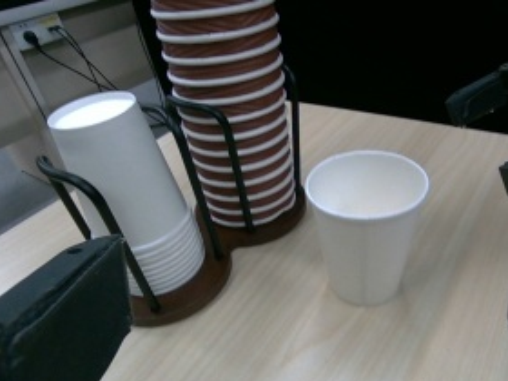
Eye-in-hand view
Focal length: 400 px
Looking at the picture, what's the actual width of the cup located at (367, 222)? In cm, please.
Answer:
6.0 cm wide.
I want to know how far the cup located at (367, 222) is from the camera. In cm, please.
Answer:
Approximately 22.2 cm.
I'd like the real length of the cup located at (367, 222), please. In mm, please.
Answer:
close to 106 mm
